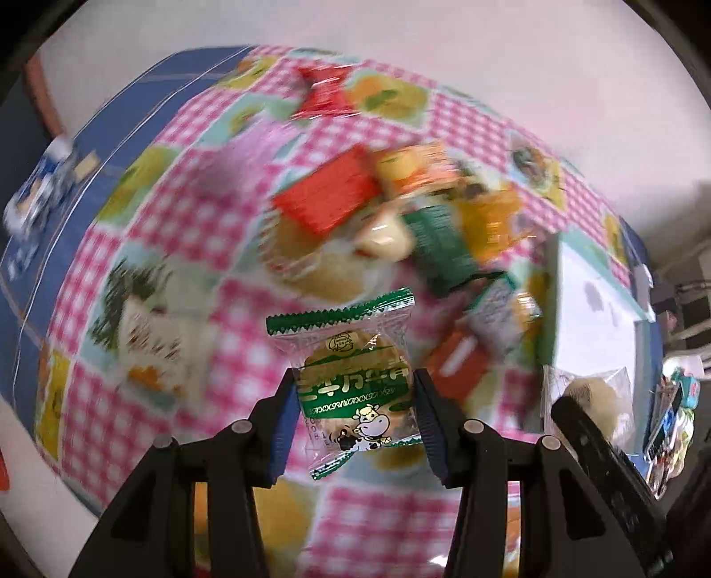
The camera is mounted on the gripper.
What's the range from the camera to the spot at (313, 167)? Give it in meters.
0.241 m.
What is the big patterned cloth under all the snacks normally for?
Covering and protecting a table.
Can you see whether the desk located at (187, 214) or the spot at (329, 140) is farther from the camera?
The spot at (329, 140).
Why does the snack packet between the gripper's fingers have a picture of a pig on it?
The animal pictured on that packet is a cartoon cow, not a pig.
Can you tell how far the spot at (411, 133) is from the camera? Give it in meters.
0.280 m.
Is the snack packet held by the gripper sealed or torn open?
It looks sealed.
